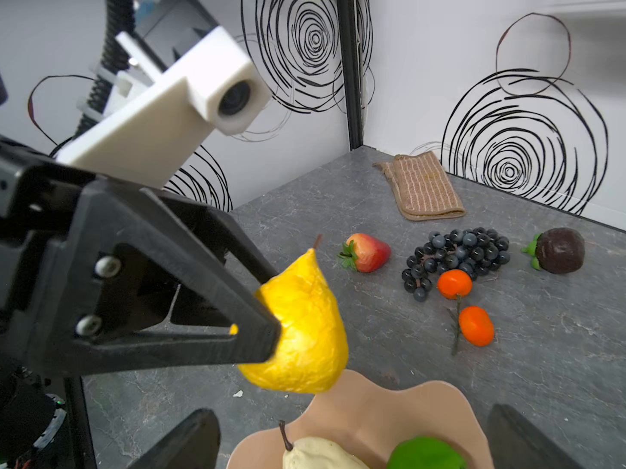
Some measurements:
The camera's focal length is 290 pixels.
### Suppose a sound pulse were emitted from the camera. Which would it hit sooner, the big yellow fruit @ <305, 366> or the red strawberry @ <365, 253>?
the big yellow fruit

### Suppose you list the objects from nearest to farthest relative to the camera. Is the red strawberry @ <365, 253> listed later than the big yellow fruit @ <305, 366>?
yes

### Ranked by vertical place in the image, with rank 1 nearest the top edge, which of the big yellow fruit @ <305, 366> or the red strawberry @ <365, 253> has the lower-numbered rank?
the red strawberry

